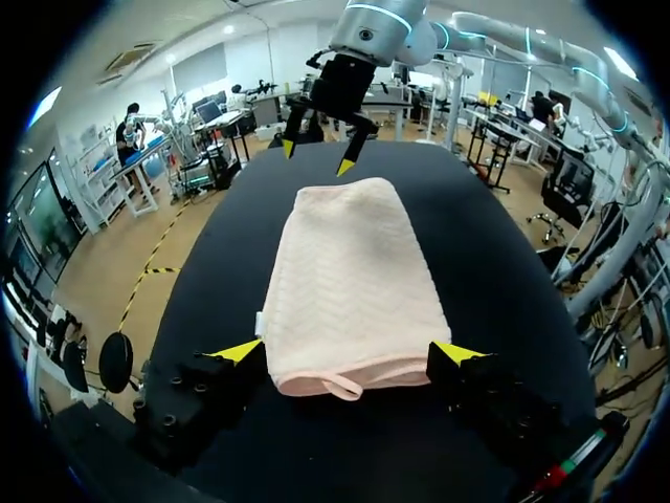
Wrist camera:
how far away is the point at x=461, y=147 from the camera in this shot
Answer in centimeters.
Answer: Around 248.8 centimeters
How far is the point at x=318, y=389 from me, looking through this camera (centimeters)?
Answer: Around 18.4 centimeters
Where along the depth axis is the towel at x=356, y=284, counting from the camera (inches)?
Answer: Around 10.7 inches
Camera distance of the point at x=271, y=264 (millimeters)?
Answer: Around 315 millimeters
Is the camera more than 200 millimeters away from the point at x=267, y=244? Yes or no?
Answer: Yes
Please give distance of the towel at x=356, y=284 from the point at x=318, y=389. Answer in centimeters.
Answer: Around 13.3 centimeters
